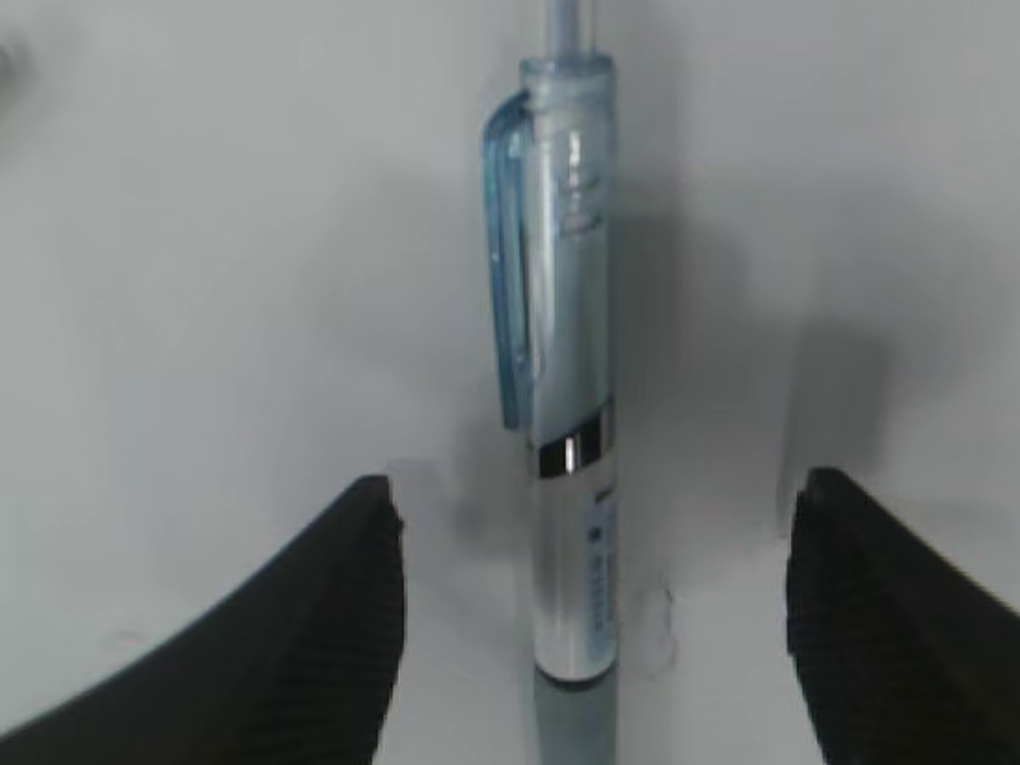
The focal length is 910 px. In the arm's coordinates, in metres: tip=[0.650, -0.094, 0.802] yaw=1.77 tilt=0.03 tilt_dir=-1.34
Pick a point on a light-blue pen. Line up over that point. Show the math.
Light-blue pen: at (568, 438)
Spot straight below the gripper: (590, 499)
Error right in the image ≈ -0.003 m
Error up in the image ≈ 0.011 m
Image right, in the arm's axes = (cos(yaw), sin(yaw)) = (cos(1.77), sin(1.77)) = (-0.198, 0.980)
Image up, in the arm's axes = (-sin(yaw), cos(yaw)) = (-0.980, -0.198)
Move = error right · image right + error up · image up = -0.003 · (-0.198, 0.980) + 0.011 · (-0.980, -0.198) = (-0.010, -0.005) m
Target = tip + move = (0.650, -0.094) + (-0.010, -0.005) = (0.640, -0.099) m
Length of the move = √((-0.010)² + (-0.005)²) = 0.011 m
Lined up before moving (within 0.02 m)? 0.011 < 0.02, so yes
